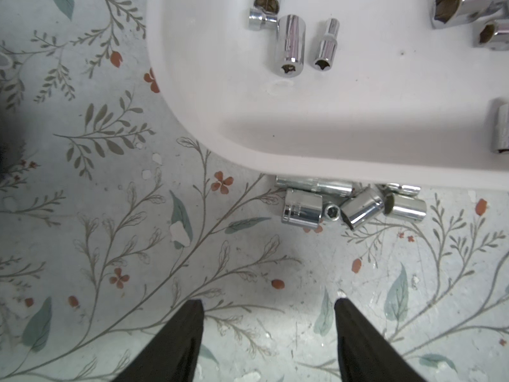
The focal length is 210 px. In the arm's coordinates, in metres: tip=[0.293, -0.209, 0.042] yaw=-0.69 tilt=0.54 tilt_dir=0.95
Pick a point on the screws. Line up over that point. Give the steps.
Screws: at (352, 206)
Going straight down, the gripper lands at: (276, 280)
Error right in the picture ≈ 0.047 m
Error up in the picture ≈ 0.042 m
Picture right, in the arm's axes = (cos(yaw), sin(yaw)) = (cos(-0.69), sin(-0.69)) = (0.771, -0.637)
Picture up, in the arm's axes = (-sin(yaw), cos(yaw)) = (0.637, 0.771)
Move = error right × picture right + error up × picture up = 0.047 × (0.771, -0.637) + 0.042 × (0.637, 0.771) = (0.063, 0.002) m
New position = tip + move = (0.293, -0.209) + (0.063, 0.002) = (0.356, -0.207) m
Length of the move = √(0.063² + 0.002²) = 0.063 m
Lined up to begin with (within 0.02 m)? 0.063 ≥ 0.02, so no
